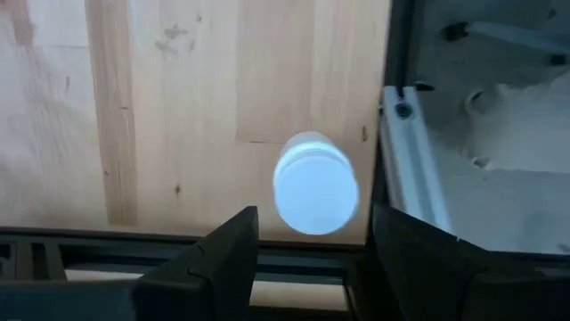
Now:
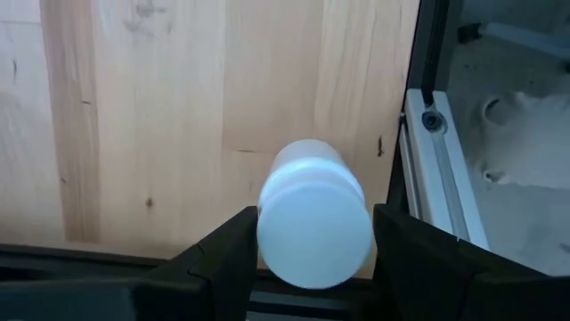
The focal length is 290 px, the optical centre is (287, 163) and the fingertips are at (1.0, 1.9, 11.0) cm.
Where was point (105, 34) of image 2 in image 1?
[140, 53]
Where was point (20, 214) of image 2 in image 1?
[71, 203]
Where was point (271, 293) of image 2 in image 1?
[275, 256]
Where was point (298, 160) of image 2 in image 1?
[299, 145]
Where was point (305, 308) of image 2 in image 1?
[306, 267]
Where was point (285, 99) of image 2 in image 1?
[286, 98]
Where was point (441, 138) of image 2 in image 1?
[410, 124]
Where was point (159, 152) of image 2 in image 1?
[185, 146]
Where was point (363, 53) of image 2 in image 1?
[347, 59]
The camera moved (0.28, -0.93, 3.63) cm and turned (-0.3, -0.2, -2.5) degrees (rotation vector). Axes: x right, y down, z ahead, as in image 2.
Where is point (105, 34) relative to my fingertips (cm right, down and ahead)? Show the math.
Match in image 1: (140, 53)
Lens distortion: small
Without the rotation = (140, 53) rotated by (0.3, 0.2, 2.5) degrees = (146, 45)
Disparity in x = 146 - 105 = 41 px
Pixels from centre = 146 - 287 = -141 px
Depth = (focal length * move right - pixels from centre * move ahead) / disparity = (290 * 0.28 - (-141) * 3.63) / 41 = (81.2 - (-511.83)) / 41 = 593.03 / 41 = 14.5 cm
Right of the camera ≈ -9.2 cm
Down from the camera ≈ -6.6 cm
Offset = (right, down, depth) - fingertips = (-9.2, -6.6, 14.5) - (1.0, 1.9, 11.0) = (-10.2, -8.5, 3.5) cm
If I closed now, would that point be between the fingertips? no
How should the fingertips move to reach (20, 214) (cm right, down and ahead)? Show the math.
Match in image 1: (71, 203)
Lens distortion: small
Without the rotation = (71, 203) rotated by (0.3, 0.2, 2.5) degrees = (71, 192)
Disparity in x = 71 - 20 = 51 px
Pixels from centre = 71 - 287 = -216 px
Depth = (focal length * move right - pixels from centre * move ahead) / disparity = (290 * 0.28 - (-216) * 3.63) / 51 = (81.2 - (-784.08)) / 51 = 865.28 / 51 = 17.0 cm
Right of the camera ≈ -15.9 cm
Down from the camera ≈ 3.0 cm
Offset = (right, down, depth) - fingertips = (-15.9, 3.0, 17.0) - (1.0, 1.9, 11.0) = (-16.9, 1.1, 6.0) cm
If I closed now, would that point be between the fingertips? no
